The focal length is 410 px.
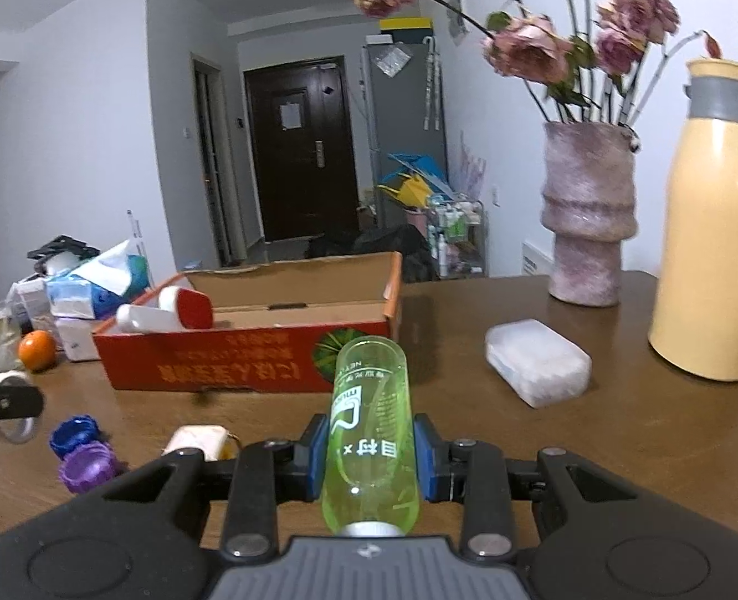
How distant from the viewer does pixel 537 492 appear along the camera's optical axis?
0.082 metres

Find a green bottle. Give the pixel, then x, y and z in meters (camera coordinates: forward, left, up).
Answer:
(370, 431), at (0.124, -0.001, -0.041)

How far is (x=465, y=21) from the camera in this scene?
5.719 feet

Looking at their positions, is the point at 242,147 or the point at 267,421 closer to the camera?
the point at 267,421

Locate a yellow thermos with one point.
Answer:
(721, 237)

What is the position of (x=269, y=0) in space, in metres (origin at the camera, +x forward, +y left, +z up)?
(3.347, 1.017, 3.105)

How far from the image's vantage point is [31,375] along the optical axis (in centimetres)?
45.9

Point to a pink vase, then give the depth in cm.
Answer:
(588,215), 45.0 cm

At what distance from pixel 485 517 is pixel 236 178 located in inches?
174.39

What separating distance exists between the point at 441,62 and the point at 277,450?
3098mm

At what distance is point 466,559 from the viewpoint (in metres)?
0.052

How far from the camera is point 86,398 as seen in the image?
15.42 inches

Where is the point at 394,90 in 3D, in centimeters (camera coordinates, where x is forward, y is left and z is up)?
(275.9, -18.6, 154.2)

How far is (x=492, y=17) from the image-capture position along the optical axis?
0.354 metres

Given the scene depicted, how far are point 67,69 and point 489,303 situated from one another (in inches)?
133.10

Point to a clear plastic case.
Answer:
(539, 361)

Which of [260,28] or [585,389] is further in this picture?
[260,28]

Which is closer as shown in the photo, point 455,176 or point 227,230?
point 455,176

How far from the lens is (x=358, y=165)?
462.6cm

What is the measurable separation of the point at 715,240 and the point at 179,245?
307.8 centimetres

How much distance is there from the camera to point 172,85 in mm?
2616
